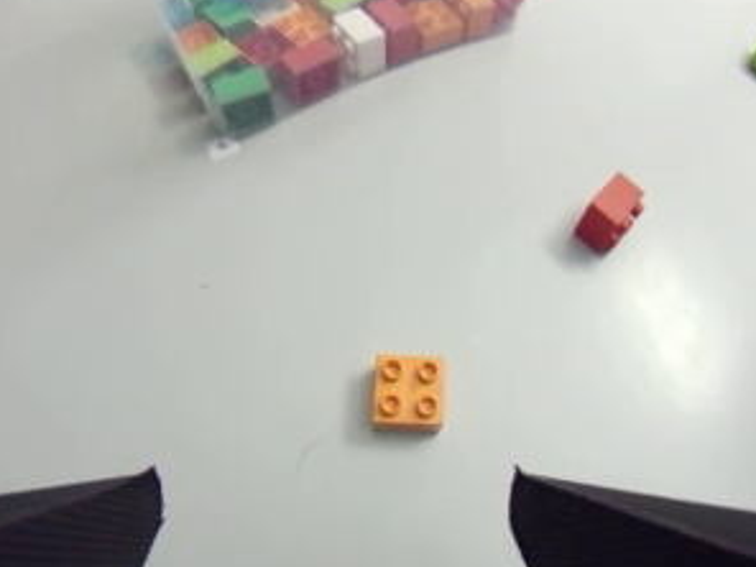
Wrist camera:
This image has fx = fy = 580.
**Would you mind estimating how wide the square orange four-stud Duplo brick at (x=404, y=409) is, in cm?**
Just about 3.1 cm.

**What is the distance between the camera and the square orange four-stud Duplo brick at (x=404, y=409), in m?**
It's roughly 0.256 m from the lens.

